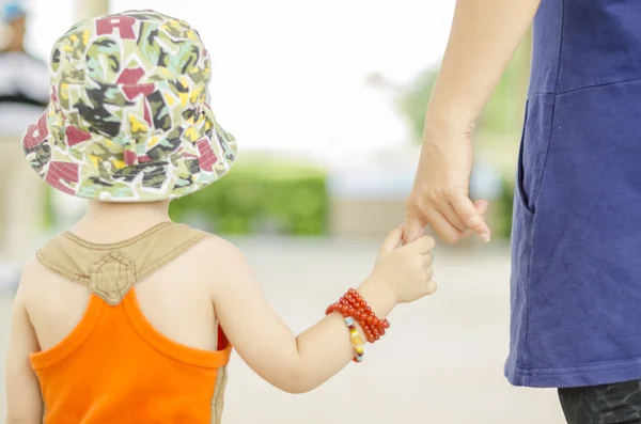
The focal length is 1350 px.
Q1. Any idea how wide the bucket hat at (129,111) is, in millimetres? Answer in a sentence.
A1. From the image, the width of the bucket hat at (129,111) is estimated at 207 mm.

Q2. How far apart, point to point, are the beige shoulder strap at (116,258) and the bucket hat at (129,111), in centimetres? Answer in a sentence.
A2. Going straight from the beige shoulder strap at (116,258) to the bucket hat at (129,111) covers 15.8 cm.

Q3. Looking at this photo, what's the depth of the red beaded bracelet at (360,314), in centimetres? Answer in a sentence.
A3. Looking through the camera, the red beaded bracelet at (360,314) is about 150.7 cm away.

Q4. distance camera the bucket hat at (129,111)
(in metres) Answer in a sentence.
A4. Seen from the camera, the bucket hat at (129,111) lies at a depth of 1.425 m.

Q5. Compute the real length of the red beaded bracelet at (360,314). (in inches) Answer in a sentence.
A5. Measured along its longest side, the red beaded bracelet at (360,314) is about 2.5 in.

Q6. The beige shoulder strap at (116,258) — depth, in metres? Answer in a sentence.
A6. The beige shoulder strap at (116,258) has a depth from the camera of 1.444 m.

